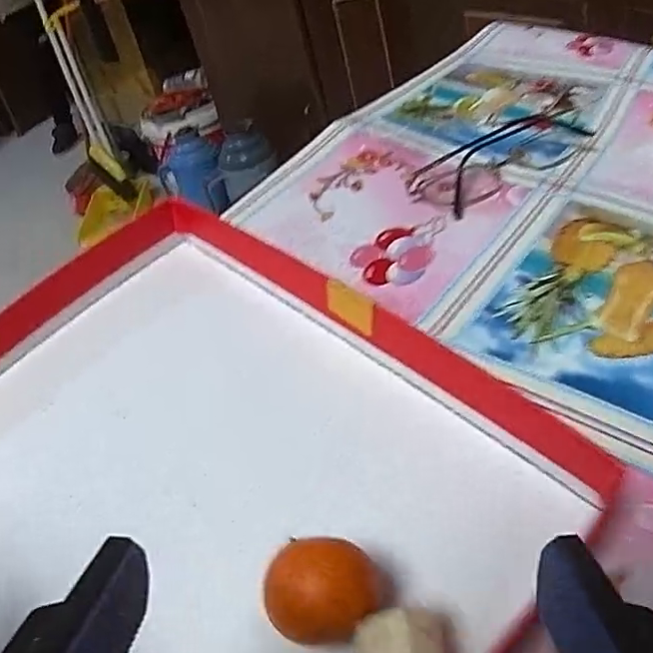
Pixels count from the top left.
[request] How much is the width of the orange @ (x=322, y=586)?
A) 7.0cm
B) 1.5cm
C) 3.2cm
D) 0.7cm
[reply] C
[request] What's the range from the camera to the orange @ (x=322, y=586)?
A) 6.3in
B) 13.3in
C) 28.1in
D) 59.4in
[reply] A
